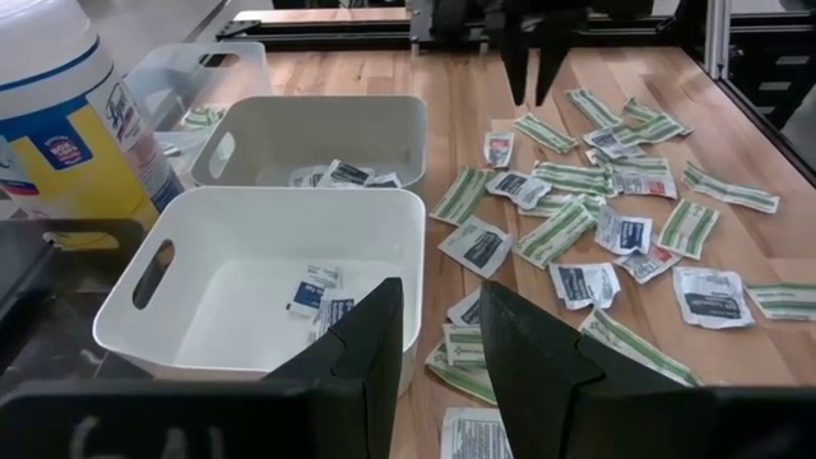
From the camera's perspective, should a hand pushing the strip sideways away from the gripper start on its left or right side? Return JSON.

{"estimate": "left"}

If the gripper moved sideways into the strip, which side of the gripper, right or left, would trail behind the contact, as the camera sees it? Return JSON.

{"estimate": "left"}

